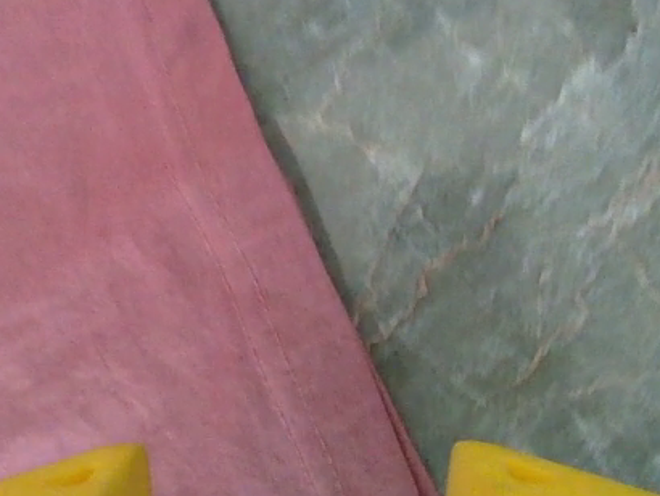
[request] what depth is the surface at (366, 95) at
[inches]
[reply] 5.2
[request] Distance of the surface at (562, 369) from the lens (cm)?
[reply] 12.7
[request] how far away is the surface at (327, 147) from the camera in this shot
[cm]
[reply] 13.3
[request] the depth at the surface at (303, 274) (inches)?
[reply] 5.3
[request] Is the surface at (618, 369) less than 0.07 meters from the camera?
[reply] No.
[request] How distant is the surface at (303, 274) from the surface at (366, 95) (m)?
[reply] 0.040
